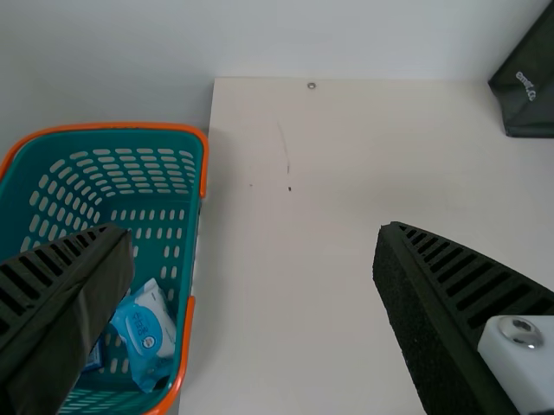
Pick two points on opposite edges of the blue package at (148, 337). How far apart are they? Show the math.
Actual span ≈ 12.9 cm
Edges: (132, 294), (163, 376)
Span in pixels = √((163 − 132)² + (376 − 294)²) = 88 px
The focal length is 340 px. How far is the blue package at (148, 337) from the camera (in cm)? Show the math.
Depth = focal length × actual span / span in pixels = 340 × 12.9 / 88 = 49.8 cm
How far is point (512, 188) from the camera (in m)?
0.50
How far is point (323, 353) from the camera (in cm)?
39.9
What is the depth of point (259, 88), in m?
0.59
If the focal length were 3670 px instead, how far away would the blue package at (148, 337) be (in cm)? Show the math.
Depth = focal length × actual span / span in pixels = 3670 × 12.9 / 88 = 538.0 cm
